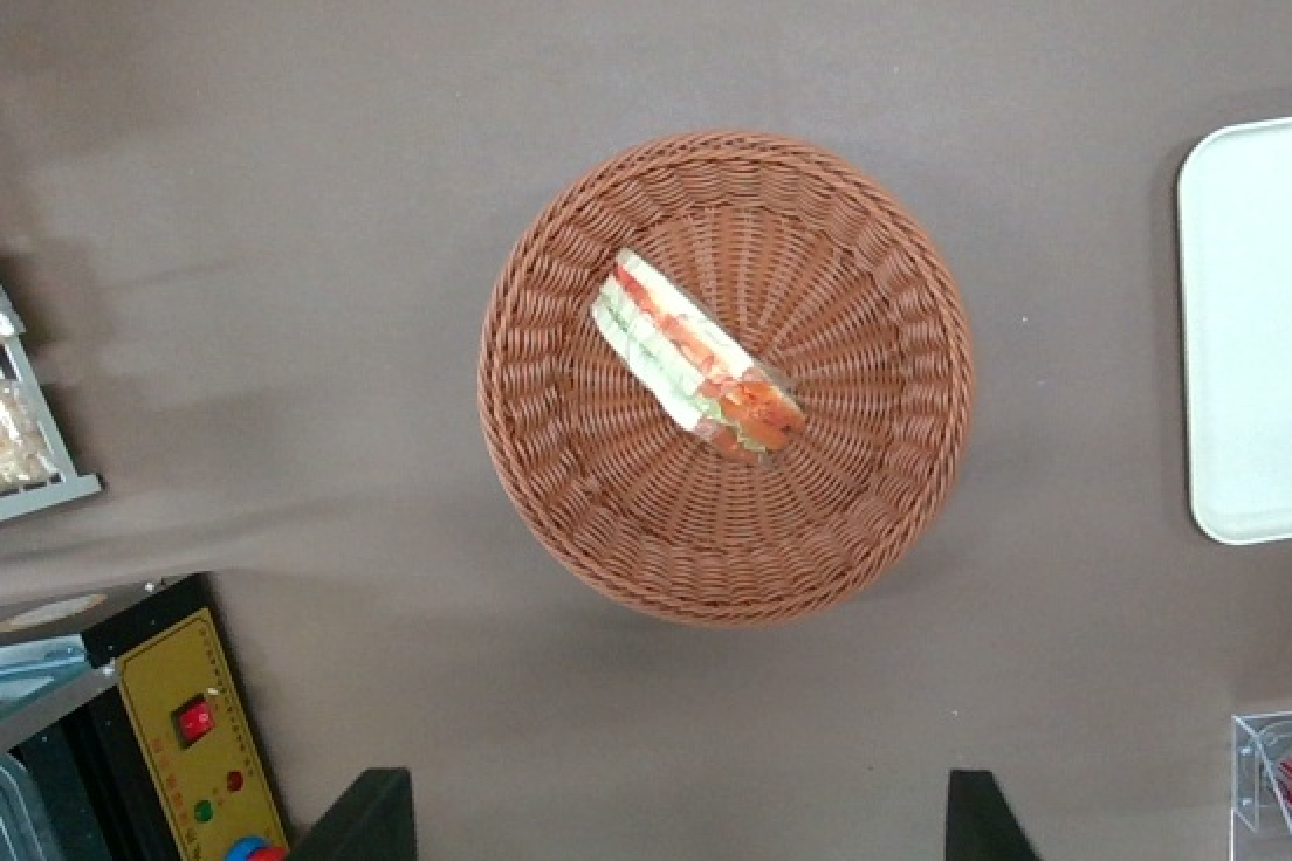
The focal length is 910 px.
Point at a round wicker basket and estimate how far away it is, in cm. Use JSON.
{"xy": [565, 504], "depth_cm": 57.2}
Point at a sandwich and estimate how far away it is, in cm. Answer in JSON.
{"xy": [691, 356], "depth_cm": 47.7}
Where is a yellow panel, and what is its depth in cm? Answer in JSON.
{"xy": [200, 740], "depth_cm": 58.3}
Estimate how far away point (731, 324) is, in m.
0.567
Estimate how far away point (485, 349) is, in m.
0.532
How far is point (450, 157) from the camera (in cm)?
56.1
